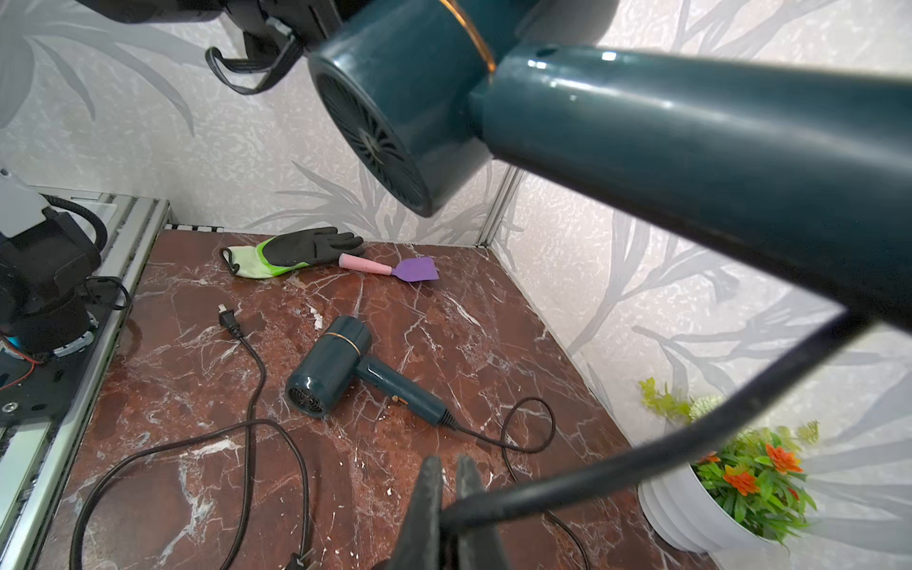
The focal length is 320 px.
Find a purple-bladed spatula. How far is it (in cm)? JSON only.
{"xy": [413, 270], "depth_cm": 67.0}
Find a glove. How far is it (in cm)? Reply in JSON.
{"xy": [286, 252], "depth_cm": 58.0}
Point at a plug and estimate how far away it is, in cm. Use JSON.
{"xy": [226, 313], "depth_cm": 44.5}
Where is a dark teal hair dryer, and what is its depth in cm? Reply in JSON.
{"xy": [761, 159], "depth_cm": 5.8}
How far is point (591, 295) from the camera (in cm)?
65.3
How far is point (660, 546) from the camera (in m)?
0.433
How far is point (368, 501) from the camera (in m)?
0.360
